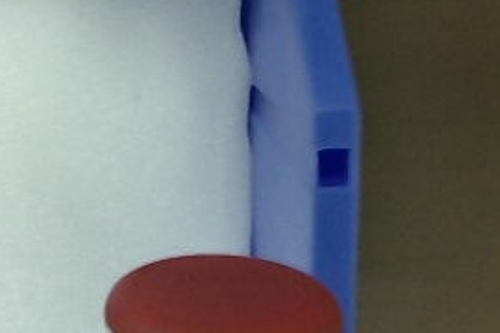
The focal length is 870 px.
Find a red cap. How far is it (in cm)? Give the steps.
Pixel: (222, 313)
Edges: (106, 323), (341, 323)
Size in the image = 341 − 106 = 235 px
Real size ≈ 4.0 cm
Distance = focal length × real size ÷ size in the image = 870 × 4.0 ÷ 235 = 14.8 cm
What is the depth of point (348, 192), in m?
0.225
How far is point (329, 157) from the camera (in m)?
0.223
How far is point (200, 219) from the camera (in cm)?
33.6
